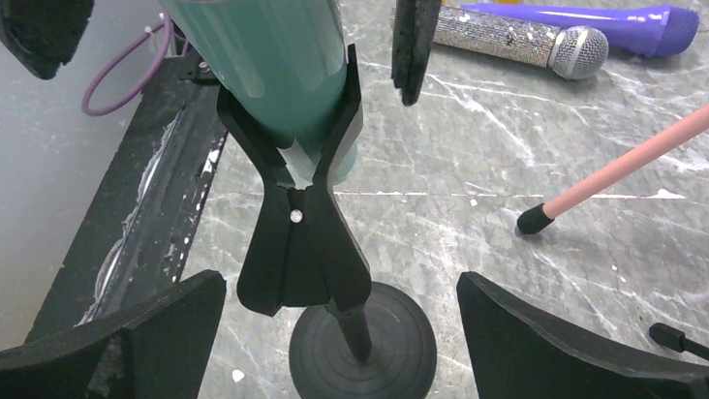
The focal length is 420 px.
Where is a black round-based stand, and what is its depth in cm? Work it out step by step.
Pixel: (361, 396)
Opposite edges: (295, 387), (433, 335)
Span in pixels = sqrt((433 - 295)**2 + (387 - 335)**2) = 147 px
Real span ~ 10.8 cm
Distance from the camera = focal length * real span / span in pixels = 420 * 10.8 / 147 = 30.9 cm
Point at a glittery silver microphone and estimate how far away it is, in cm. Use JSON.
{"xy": [570, 50], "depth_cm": 40.5}
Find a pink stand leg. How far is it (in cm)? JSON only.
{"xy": [540, 212], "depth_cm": 33.4}
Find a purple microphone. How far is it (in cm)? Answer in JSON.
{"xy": [652, 31], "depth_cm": 41.2}
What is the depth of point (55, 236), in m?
0.405
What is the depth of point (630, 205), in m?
0.356
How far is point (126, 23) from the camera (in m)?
0.587
